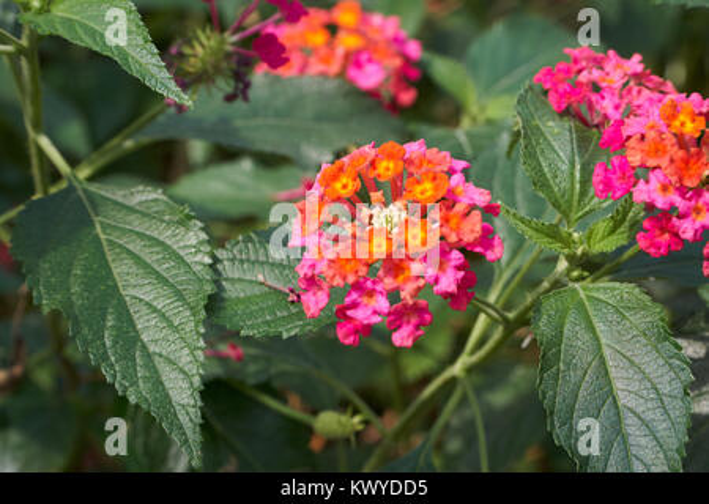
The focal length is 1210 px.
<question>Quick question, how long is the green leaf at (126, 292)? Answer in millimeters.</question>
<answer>55 mm.</answer>
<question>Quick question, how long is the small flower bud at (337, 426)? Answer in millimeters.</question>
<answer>10 mm.</answer>
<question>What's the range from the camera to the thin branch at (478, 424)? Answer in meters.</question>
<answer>0.253 m.</answer>
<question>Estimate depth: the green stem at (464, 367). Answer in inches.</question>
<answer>9.7 in.</answer>
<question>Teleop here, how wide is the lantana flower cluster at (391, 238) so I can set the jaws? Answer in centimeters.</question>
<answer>3.6 cm.</answer>
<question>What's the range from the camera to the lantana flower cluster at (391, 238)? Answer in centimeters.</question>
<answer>19.7 cm.</answer>
